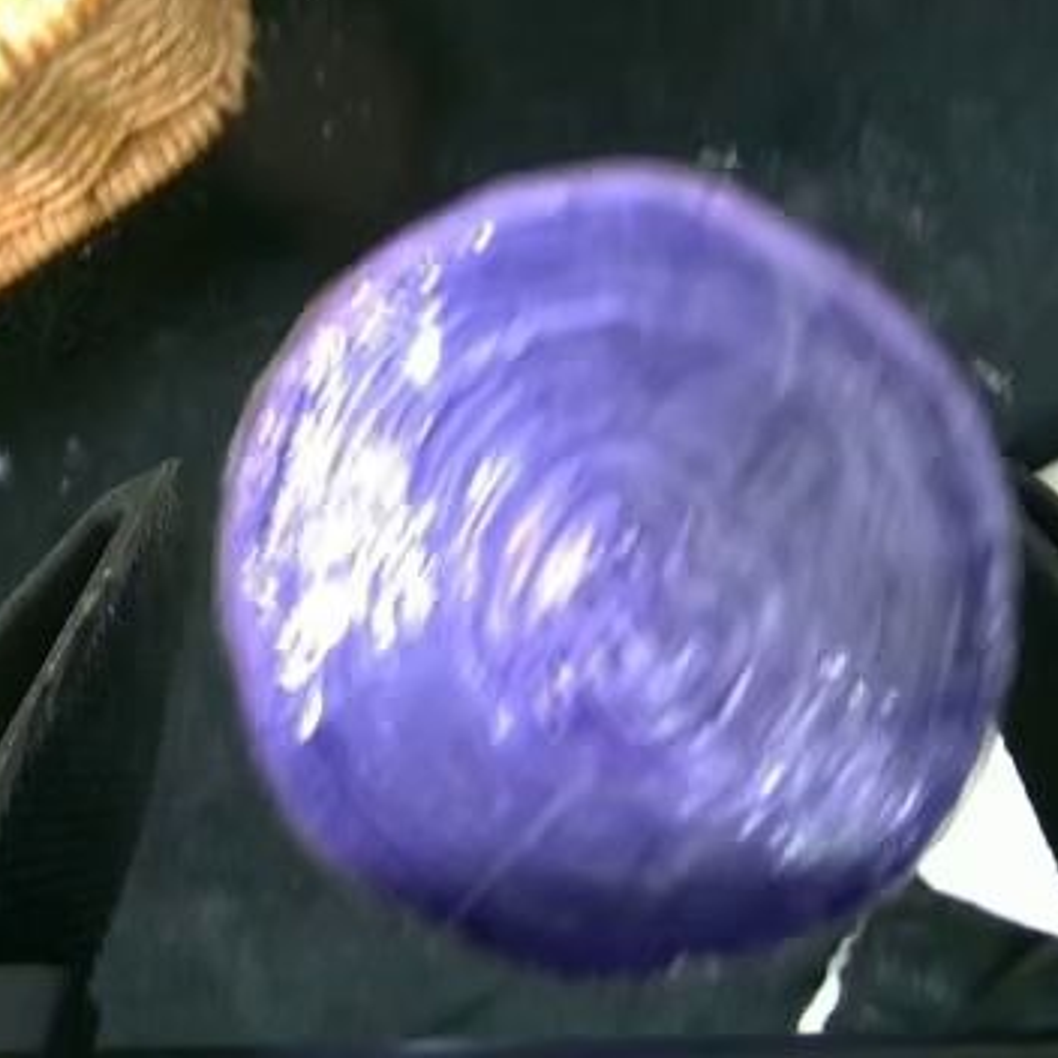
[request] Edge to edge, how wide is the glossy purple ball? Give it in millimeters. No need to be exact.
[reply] 60
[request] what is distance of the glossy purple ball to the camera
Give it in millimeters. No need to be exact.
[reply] 70
